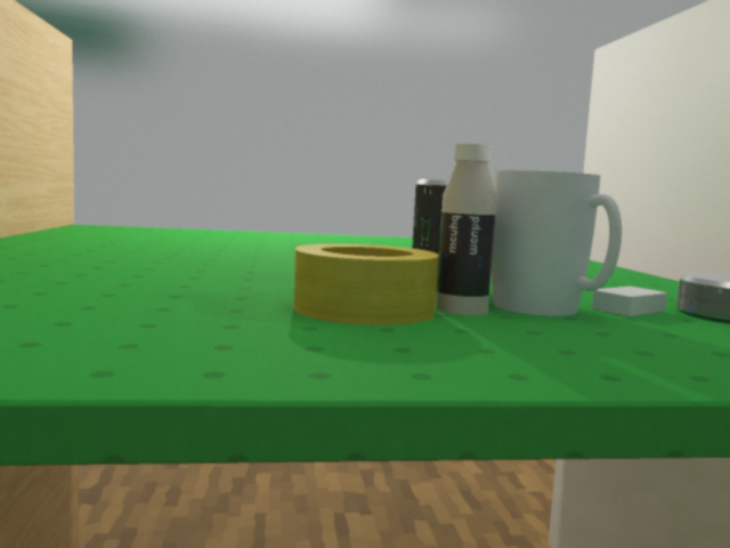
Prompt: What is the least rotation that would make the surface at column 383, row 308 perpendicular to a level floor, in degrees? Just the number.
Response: 0

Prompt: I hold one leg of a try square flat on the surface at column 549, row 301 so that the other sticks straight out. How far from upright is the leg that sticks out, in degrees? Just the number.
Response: 81

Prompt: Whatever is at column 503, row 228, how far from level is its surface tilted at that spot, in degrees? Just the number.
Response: 88

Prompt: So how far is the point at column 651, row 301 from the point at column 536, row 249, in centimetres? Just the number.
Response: 12.8

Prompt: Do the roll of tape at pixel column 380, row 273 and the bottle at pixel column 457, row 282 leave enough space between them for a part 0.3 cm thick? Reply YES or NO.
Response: YES

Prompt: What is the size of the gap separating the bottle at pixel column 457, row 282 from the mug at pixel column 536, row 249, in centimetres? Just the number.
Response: 1.0

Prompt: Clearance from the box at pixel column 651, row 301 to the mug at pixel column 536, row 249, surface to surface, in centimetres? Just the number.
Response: 1.4

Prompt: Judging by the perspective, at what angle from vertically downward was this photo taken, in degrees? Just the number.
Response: 82

